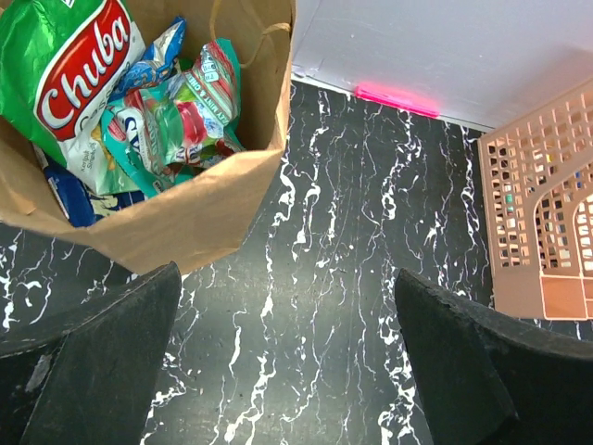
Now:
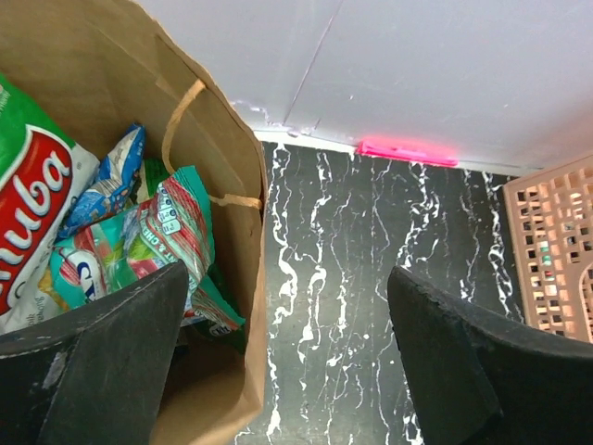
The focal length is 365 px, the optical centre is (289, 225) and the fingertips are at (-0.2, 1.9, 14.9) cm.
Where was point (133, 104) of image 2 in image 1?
out of view
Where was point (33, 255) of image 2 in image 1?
[97, 95]
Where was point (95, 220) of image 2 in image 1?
[143, 85]
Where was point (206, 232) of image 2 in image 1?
[236, 89]
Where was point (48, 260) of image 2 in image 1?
[101, 115]
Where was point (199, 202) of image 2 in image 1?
[233, 65]
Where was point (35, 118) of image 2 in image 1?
out of view
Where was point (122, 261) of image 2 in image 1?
[169, 105]
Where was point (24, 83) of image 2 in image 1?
out of view
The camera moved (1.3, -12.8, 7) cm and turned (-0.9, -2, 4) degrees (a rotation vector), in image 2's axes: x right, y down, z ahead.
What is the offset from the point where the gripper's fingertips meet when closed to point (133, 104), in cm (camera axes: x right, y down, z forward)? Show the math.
Same point in image 1: out of view, so can't triangulate
Estimated depth ~ 28.0 cm
Right of the camera ~ -12.1 cm
Down from the camera ~ -9.4 cm
From the fingertips = (right, down, depth) - fingertips = (-12.1, -9.4, 28.0) - (-0.2, 1.9, 14.9) = (-11.9, -11.3, 13.1) cm
If I closed now, would that point be between the fingertips? no
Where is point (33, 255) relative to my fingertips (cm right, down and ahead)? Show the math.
Same point in image 1: (97, 95)
Lens distortion: small
With the camera's turn undone = (97, 95) rotated by (0.9, 2, -4) degrees = (103, 104)
Shift in y = 104 - 255 = -151 px
Pixels from centre = 104 - 225 = -121 px
Depth = (focal length * move down - pixels from centre * move ahead) / shift = (365 * (-12.8) - (-121) * 7) / (-151) = (-4672 - (-847)) / (-151) = -3825 / (-151) = 25.3 cm
Right of the camera ~ -18.1 cm
Down from the camera ~ 2.1 cm
From the fingertips = (right, down, depth) - fingertips = (-18.1, 2.1, 25.3) - (-0.2, 1.9, 14.9) = (-17.9, 0.2, 10.4) cm
If I closed now, would that point be between the fingertips? no
